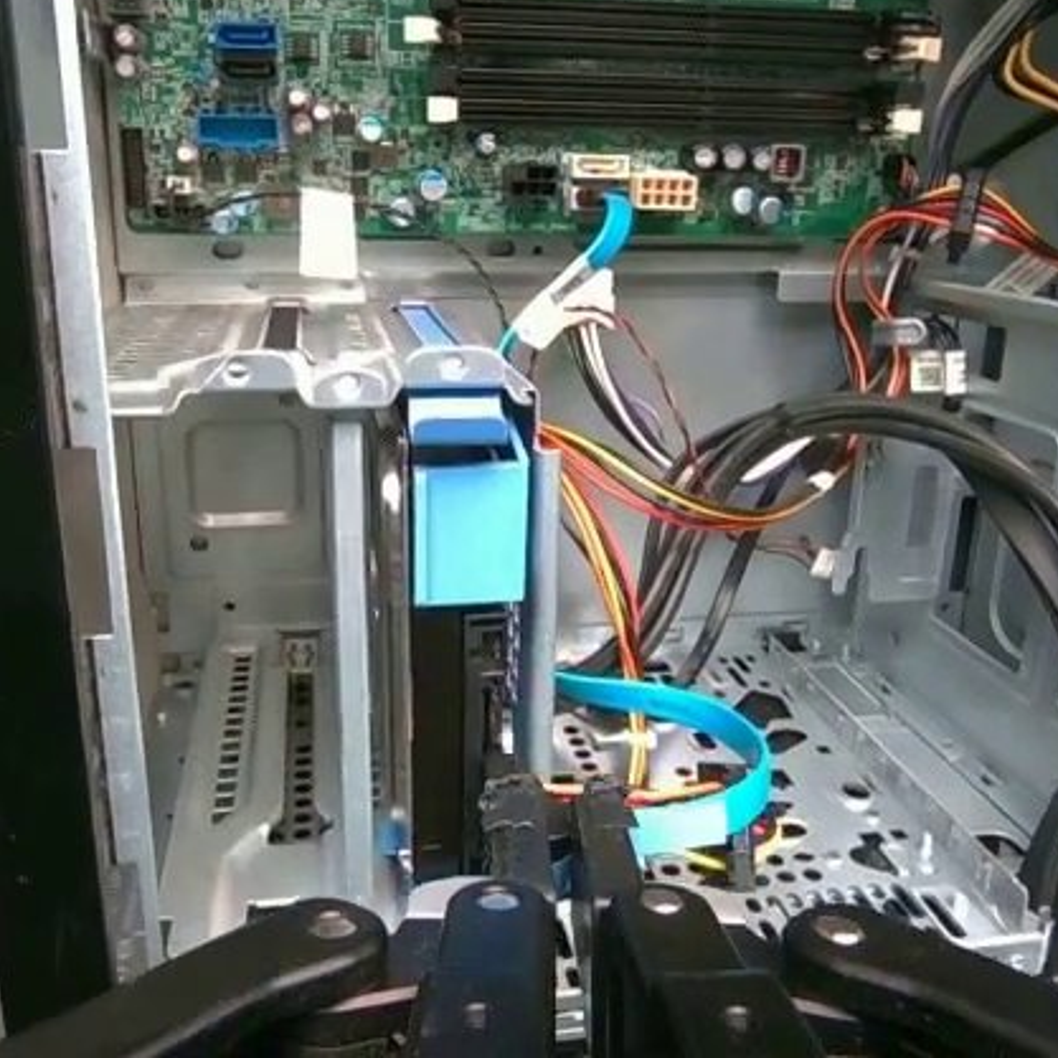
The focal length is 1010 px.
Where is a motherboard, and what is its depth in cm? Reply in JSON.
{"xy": [473, 36], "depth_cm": 28.5}
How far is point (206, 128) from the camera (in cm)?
28.4
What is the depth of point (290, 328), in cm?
24.4
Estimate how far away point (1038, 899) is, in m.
0.240
